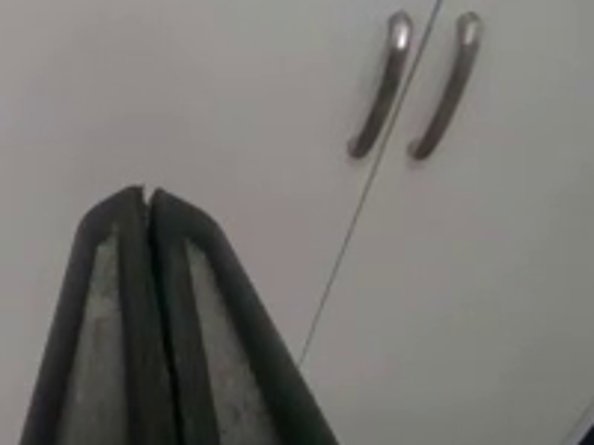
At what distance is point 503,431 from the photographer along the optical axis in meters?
0.59

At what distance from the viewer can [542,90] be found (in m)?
0.43

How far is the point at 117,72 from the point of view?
36.4 centimetres

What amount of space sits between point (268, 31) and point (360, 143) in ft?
0.22

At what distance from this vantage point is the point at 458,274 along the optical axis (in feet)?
1.60

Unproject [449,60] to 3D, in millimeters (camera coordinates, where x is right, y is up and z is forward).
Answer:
(56, 63, 404)

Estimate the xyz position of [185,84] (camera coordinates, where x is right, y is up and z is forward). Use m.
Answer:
(-0.044, 0.053, 0.376)

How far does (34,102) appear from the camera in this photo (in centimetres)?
36.0

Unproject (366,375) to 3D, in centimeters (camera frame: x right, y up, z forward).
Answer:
(3.4, -8.0, 52.8)

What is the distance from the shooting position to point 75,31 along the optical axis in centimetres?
34.7

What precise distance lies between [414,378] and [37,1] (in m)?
0.30

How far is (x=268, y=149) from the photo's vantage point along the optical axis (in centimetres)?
40.8

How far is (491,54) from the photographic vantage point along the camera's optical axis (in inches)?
16.06

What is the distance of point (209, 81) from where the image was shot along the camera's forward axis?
0.38 metres
